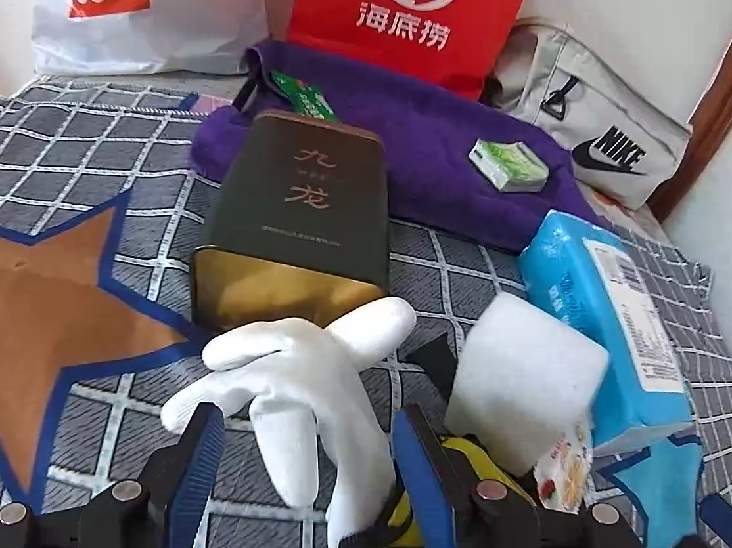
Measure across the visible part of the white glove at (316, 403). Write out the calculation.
Real size ~ 8.1 cm
Opposite edges: (265, 464), (403, 300)
Apparent size = sqrt((403 - 265)**2 + (464 - 300)**2) = 214 px
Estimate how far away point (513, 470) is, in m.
0.148
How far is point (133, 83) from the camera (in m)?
0.316
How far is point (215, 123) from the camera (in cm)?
23.7
